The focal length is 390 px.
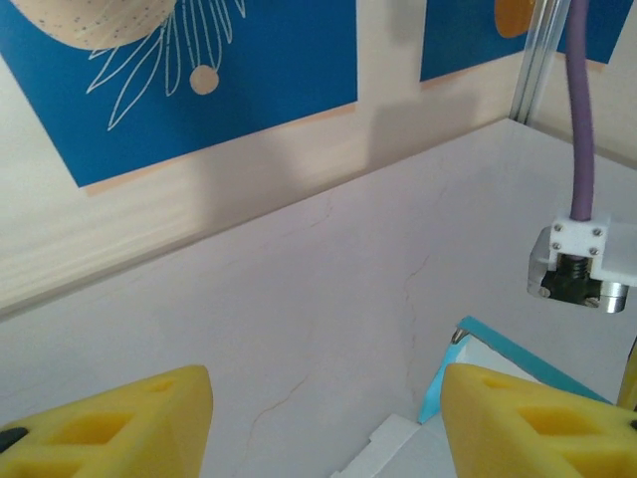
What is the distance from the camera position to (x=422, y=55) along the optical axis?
2.100 ft

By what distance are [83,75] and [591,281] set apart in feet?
1.67

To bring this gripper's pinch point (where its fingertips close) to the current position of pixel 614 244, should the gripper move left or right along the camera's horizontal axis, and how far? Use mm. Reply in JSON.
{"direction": "right", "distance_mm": 132}

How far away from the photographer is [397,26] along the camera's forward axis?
1.931ft

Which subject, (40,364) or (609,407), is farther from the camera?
(40,364)

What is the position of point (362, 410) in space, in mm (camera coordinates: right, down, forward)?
(42, 167, 378)

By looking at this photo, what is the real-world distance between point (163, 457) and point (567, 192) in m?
0.69

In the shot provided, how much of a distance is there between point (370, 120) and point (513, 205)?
26.5cm

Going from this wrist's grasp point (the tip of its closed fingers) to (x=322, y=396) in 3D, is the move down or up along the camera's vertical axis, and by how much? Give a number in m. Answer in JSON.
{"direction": "down", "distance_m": 0.124}

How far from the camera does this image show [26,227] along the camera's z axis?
49.5cm

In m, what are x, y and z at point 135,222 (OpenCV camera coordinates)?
(-0.265, -0.023, 0.563)

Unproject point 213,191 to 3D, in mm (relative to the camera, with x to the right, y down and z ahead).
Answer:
(-161, -71, 597)

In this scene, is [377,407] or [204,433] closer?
[204,433]

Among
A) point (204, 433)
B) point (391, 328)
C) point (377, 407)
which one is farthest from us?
point (391, 328)

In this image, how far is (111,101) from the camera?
0.46 metres

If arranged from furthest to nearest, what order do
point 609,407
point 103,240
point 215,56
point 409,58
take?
point 409,58, point 103,240, point 215,56, point 609,407

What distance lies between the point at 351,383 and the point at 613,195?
50.5 cm

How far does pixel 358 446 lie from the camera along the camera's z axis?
35.3 centimetres

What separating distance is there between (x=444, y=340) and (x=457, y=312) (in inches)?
1.71

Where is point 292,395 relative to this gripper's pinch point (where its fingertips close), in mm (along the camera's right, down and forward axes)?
(-29, 125, 302)

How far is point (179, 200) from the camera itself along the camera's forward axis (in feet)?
1.90

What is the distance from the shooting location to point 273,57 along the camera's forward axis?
525 millimetres

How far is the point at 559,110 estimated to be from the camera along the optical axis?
75.6 cm

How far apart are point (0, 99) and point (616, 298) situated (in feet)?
1.82

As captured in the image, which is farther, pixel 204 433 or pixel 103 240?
pixel 103 240

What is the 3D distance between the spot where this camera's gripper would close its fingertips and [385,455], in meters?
0.30

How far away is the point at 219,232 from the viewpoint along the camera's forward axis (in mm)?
625
